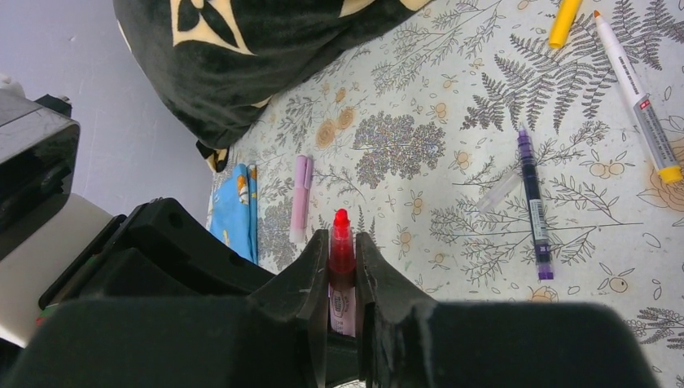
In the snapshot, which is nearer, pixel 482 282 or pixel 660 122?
pixel 660 122

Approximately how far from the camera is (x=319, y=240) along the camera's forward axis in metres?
0.132

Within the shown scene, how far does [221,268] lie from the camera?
0.154 m

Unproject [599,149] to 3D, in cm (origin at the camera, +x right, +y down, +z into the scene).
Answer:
(17.9, -3.1, 24.0)

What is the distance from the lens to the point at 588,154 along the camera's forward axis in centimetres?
24.5

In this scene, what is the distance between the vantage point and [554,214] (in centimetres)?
25.4

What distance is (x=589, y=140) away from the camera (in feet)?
0.807

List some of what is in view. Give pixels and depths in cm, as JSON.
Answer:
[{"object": "white pen", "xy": [635, 95], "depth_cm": 22.2}, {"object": "yellow cap", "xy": [564, 17], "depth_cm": 26.5}]

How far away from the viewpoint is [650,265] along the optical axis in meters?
0.210

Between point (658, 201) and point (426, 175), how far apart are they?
175 millimetres

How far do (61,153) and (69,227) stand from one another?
0.031 metres

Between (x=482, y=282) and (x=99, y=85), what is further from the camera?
(x=99, y=85)

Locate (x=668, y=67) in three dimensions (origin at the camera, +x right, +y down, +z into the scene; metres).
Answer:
(0.208, -0.081, 0.221)

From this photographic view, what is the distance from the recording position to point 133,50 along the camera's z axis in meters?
0.537

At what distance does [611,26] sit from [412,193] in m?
0.200

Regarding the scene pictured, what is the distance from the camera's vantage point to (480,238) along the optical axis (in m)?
0.292

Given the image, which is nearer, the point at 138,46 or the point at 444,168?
the point at 444,168

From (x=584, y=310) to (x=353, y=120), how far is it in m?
0.420
